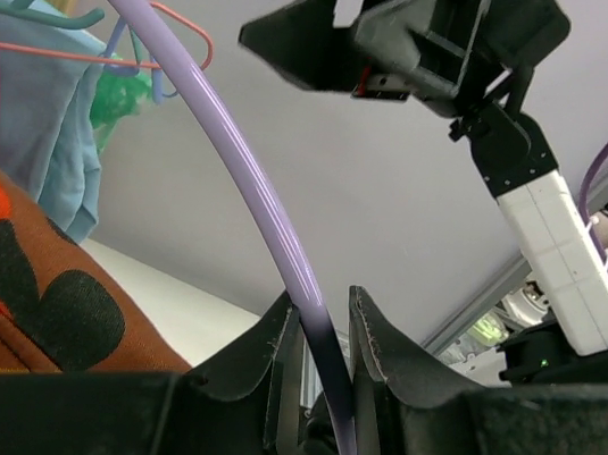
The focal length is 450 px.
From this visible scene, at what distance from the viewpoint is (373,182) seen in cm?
72.2

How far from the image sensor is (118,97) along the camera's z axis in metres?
0.445

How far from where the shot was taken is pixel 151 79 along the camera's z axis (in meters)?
0.464

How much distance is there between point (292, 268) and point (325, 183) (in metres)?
0.606

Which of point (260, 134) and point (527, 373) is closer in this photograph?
point (527, 373)

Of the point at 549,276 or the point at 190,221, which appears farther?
the point at 190,221

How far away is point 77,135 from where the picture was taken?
0.402 metres

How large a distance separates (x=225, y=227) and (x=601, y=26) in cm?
62.9

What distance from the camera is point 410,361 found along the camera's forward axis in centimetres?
8.2

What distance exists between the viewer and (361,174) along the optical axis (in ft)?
2.344

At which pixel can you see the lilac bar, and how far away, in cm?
(236, 161), 11.6 cm

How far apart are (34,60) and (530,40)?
1.273ft

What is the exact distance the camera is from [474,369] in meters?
0.472

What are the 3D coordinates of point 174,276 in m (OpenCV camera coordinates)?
(-0.234, 0.089, 0.811)

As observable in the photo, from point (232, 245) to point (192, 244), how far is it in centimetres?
6.8

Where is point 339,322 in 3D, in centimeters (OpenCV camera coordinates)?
(7.0, 18.9, 87.1)

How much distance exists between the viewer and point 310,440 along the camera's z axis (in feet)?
1.751

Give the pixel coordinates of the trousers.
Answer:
(22,286)

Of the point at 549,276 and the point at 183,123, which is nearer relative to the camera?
the point at 549,276
